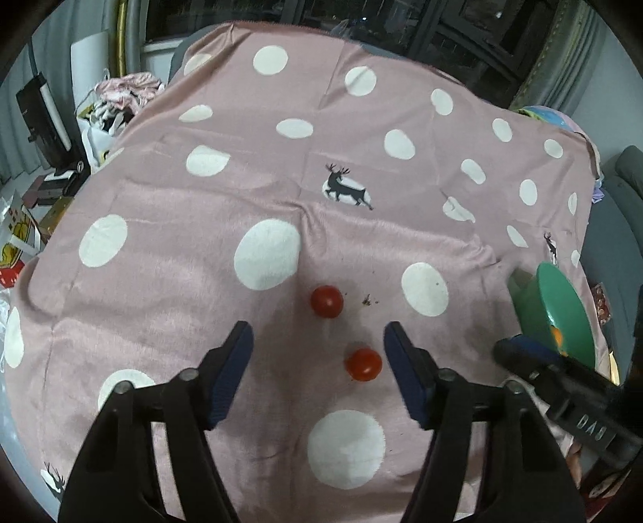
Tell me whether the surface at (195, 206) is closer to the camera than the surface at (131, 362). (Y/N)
N

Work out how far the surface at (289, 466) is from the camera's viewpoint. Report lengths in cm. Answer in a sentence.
In this image, the depth of the surface at (289, 466) is roughly 11.9 centimeters.

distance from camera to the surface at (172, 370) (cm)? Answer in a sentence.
In this image, the depth of the surface at (172, 370) is roughly 15.4 centimeters.

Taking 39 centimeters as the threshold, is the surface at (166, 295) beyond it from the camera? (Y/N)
N

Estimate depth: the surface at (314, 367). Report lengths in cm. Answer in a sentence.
Relative to the camera, the surface at (314, 367) sits at a depth of 18.8 centimeters.

